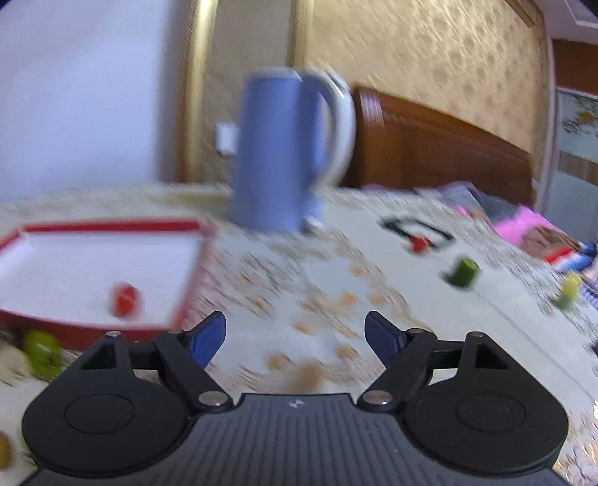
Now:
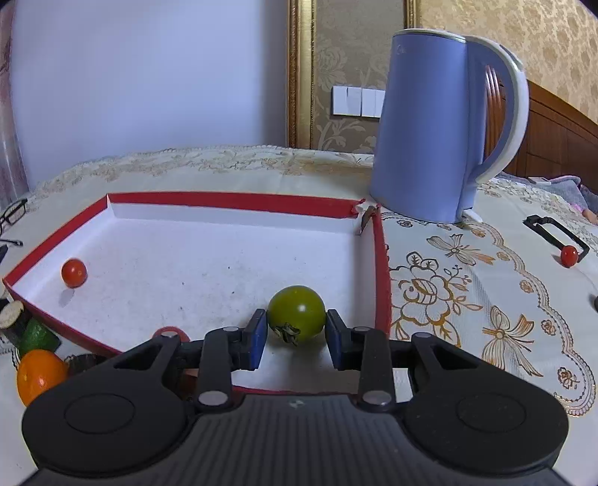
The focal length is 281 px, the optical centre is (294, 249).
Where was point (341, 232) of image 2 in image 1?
[191, 244]
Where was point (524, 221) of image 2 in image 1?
[379, 224]
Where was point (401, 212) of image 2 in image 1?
[250, 228]
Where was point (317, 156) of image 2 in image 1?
[194, 190]
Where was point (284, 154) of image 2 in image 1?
[167, 190]
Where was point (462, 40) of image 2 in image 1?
[298, 77]
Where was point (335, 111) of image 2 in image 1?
[218, 147]
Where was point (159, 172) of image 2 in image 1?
[64, 209]
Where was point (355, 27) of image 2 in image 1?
[242, 69]
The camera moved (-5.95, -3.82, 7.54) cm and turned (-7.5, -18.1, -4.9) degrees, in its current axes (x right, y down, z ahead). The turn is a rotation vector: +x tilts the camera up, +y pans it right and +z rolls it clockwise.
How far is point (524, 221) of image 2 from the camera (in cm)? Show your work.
Match in image 1: (379, 224)
Lens distortion: too large to triangulate
Estimated depth ≈ 31.7 cm
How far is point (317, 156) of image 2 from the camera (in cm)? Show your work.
Match in image 1: (194, 190)
Lens distortion: too large to triangulate
Estimated depth ≈ 51.8 cm
